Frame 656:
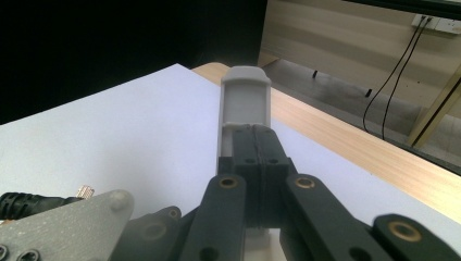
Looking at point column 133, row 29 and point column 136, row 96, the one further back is point column 133, row 29.
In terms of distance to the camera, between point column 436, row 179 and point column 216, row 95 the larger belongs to point column 216, row 95.
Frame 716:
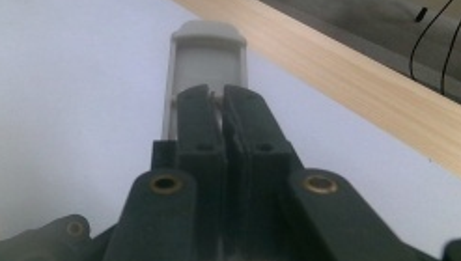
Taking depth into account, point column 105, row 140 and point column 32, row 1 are 19.4 cm apart.
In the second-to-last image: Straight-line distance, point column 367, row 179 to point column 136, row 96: 35.8 cm.
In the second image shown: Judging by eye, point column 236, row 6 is 42.9 cm from the camera.
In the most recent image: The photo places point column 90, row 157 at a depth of 25.1 cm.
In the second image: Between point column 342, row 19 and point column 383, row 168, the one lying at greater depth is point column 342, row 19.
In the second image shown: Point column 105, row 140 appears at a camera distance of 26.2 cm.
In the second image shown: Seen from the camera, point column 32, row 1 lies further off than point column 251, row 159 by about 27.9 cm.
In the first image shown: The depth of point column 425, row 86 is 111.1 cm.
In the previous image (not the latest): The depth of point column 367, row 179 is 27.0 cm.
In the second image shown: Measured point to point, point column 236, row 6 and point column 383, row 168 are 23.6 cm apart.
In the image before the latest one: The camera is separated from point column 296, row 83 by 178.5 cm.
